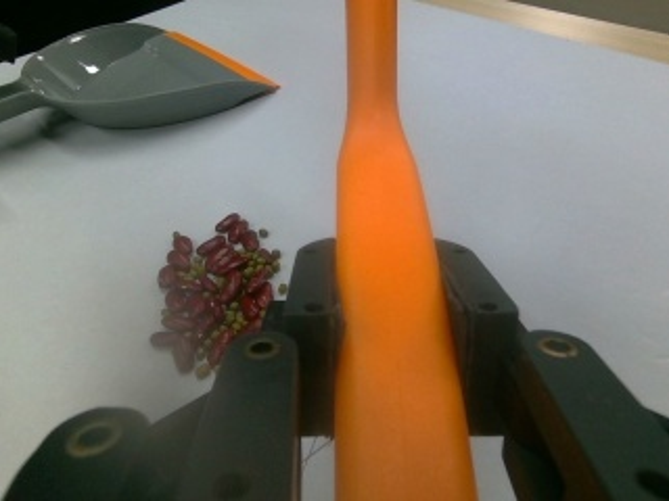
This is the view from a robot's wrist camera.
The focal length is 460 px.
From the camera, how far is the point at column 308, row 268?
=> Maybe 9.4 cm.
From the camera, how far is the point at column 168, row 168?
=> Maybe 29.0 cm.
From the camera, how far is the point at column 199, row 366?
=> Maybe 18.6 cm.
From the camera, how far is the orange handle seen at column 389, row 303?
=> Maybe 8.3 cm.
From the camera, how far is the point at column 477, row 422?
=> Maybe 7.9 cm.
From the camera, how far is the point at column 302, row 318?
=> Maybe 7.6 cm.
